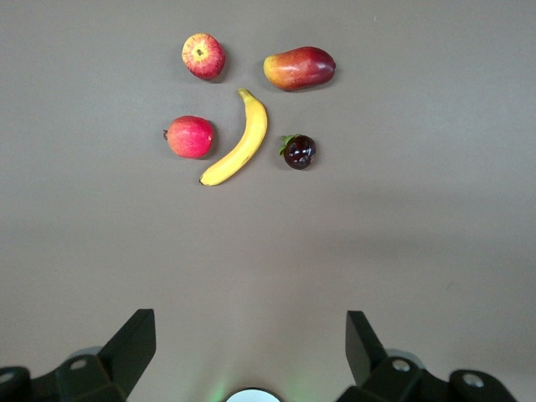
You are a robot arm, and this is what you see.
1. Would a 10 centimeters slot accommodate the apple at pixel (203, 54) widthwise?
Yes
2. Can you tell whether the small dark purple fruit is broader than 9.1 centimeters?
No
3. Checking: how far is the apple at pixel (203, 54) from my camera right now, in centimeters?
53.3 centimeters
